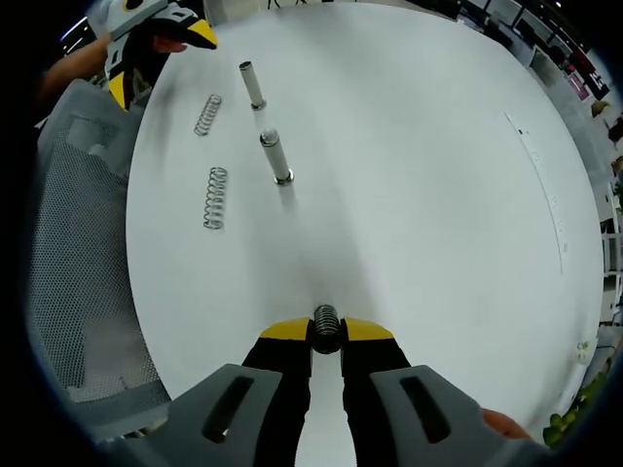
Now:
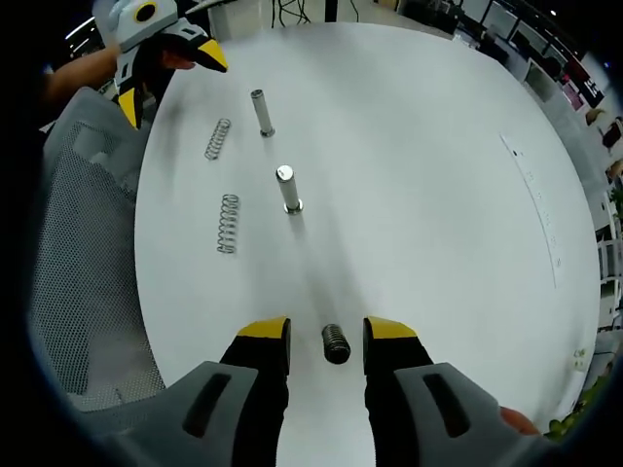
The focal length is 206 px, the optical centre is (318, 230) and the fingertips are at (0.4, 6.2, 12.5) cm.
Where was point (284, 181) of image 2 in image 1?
[269, 145]
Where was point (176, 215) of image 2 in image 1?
[165, 193]
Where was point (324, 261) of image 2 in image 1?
[317, 234]
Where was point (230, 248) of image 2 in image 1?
[217, 223]
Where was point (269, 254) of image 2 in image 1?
[257, 228]
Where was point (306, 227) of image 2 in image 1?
[297, 198]
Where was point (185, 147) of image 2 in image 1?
[176, 126]
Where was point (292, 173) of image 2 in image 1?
[277, 137]
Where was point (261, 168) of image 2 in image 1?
[251, 141]
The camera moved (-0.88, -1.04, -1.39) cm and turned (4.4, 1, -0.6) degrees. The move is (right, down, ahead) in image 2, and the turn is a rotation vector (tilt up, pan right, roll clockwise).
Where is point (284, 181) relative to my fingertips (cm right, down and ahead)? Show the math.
Match in image 1: (269, 145)
Lens distortion: too large to triangulate
Depth by eye ≈ 13.2 cm
Right of the camera = (x − centre x) × depth / focal length = (284 − 318) × 13.2 / 206 = -2.2 cm
Down from the camera = (y − centre y) × depth / focal length = (181 − 230) × 13.2 / 206 = -3.1 cm
From the fingertips = (right, down, depth) − fingertips = (-2.2, -3.1, 13.2) − (0.4, 6.2, 12.5) = (-2.6, -9.3, 0.7) cm
Would closing now pinch that exact spot? no
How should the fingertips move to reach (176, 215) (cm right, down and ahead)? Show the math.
Match in image 1: (165, 193)
Lens distortion: too large to triangulate
Depth by eye ≈ 18.1 cm
Right of the camera ≈ -15.1 cm
Down from the camera ≈ -1.5 cm
From the fingertips = (right, down, depth) − fingertips = (-15.1, -1.5, 18.1) − (0.4, 6.2, 12.5) = (-15.5, -7.7, 5.6) cm
Would closing now pinch that exact spot? no
